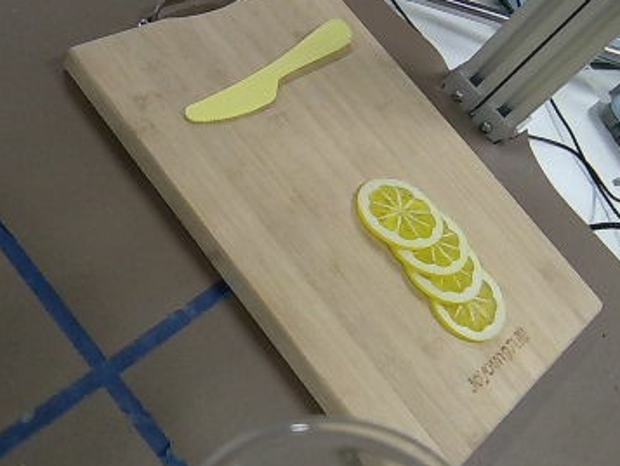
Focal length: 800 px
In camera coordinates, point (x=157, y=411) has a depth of 40.3 cm.
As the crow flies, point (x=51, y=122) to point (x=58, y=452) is 19.4 cm.
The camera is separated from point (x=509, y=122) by 62.3 cm.
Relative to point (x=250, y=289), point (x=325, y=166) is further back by 7.3 cm.
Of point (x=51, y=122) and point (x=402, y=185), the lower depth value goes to point (x=51, y=122).
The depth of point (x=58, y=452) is 36.9 cm.
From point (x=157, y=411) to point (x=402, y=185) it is 23.0 cm.
